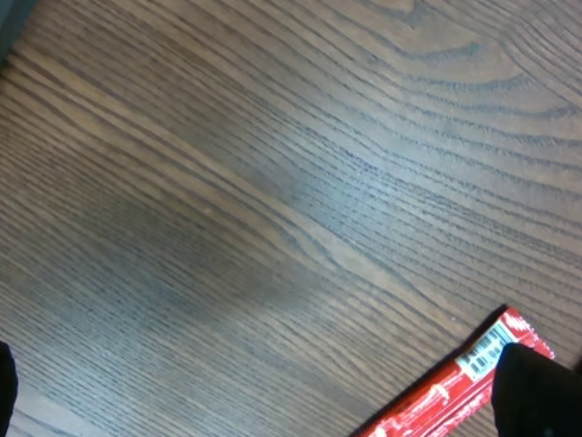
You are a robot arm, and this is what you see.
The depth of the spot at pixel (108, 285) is 23.5 centimeters.
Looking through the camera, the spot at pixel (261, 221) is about 23.8 centimeters away.
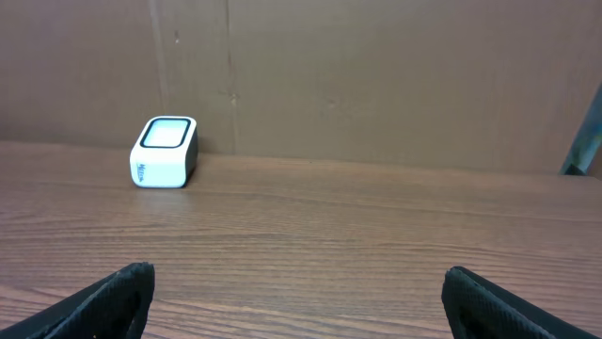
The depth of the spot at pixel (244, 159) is 62.2 centimeters.
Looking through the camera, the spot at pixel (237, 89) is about 59.2 centimeters away.
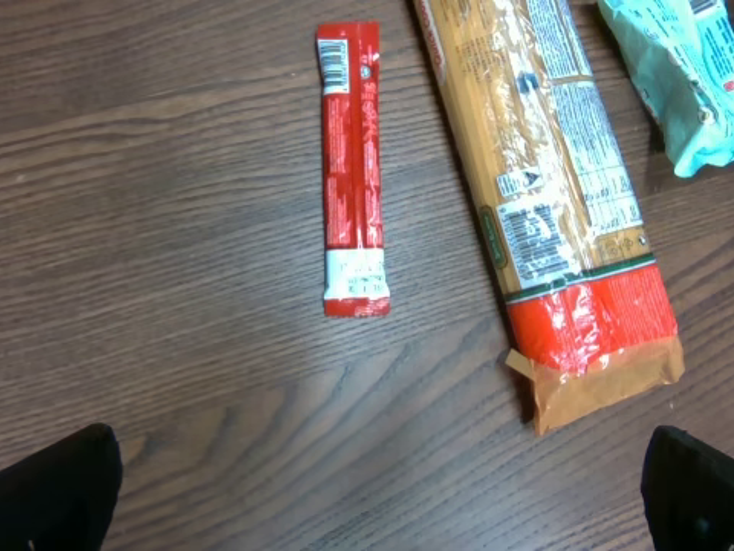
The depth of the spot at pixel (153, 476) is 23.4 centimeters.
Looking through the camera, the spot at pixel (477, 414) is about 25.8 centimeters away.
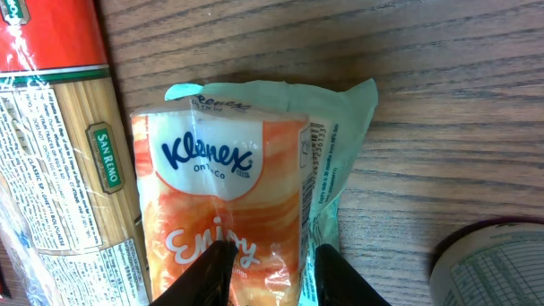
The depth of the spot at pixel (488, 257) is 10.5 centimeters.
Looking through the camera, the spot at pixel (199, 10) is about 11.8 centimeters away.
